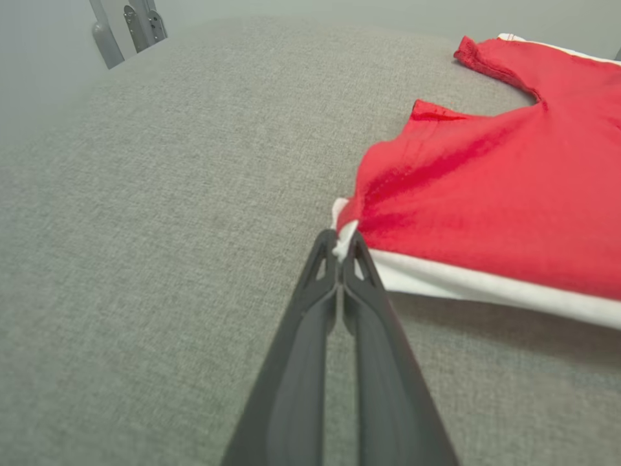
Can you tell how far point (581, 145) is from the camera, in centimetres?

17.0 centimetres

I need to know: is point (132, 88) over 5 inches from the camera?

Yes

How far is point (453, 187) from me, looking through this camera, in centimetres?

15.0 centimetres

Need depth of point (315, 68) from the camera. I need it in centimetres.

25.2 centimetres

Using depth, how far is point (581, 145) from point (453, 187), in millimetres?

94 millimetres

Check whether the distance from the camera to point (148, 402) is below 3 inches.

No

